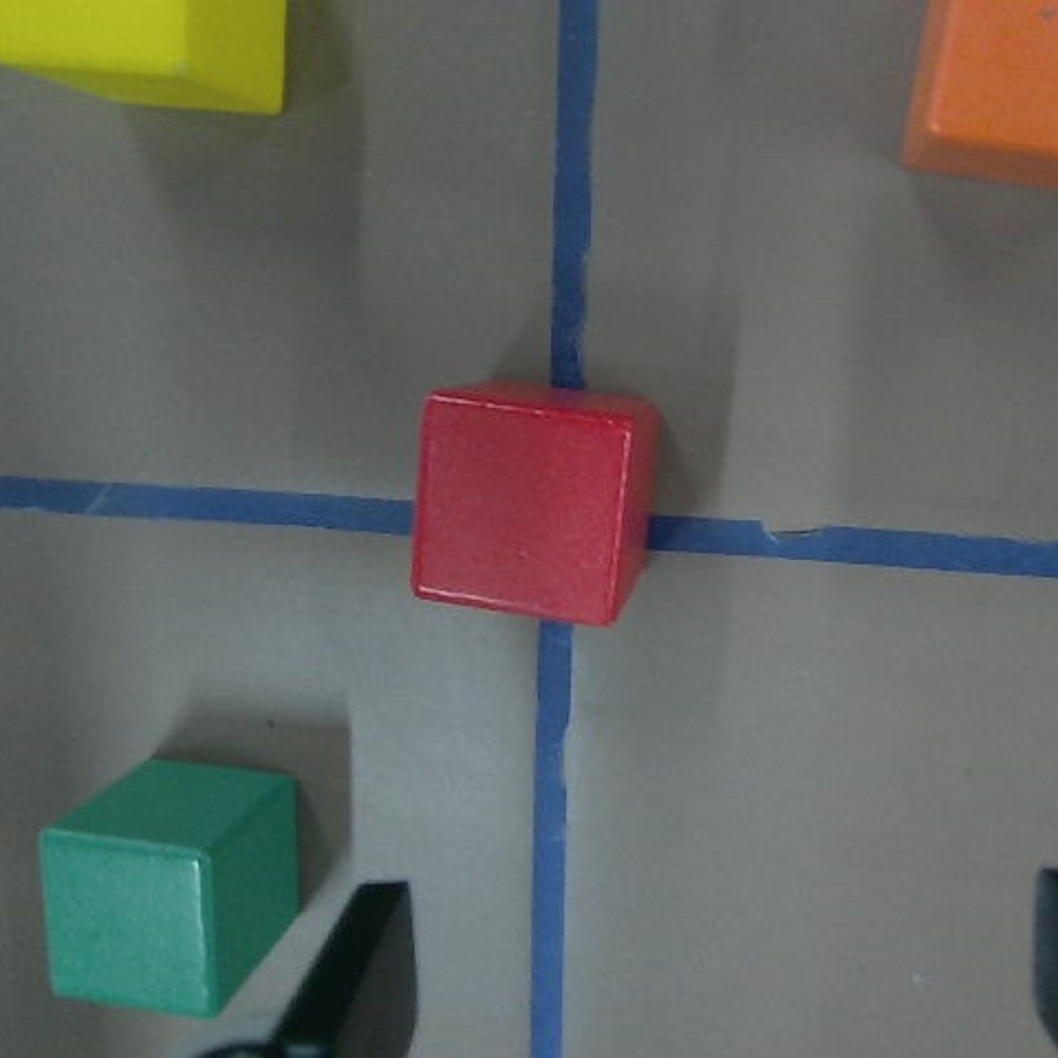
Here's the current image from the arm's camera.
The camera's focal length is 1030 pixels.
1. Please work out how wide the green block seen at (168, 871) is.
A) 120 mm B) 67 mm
B) 67 mm
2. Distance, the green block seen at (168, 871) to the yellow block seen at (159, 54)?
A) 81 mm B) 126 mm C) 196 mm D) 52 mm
C) 196 mm
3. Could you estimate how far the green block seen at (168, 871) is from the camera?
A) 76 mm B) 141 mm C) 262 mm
C) 262 mm
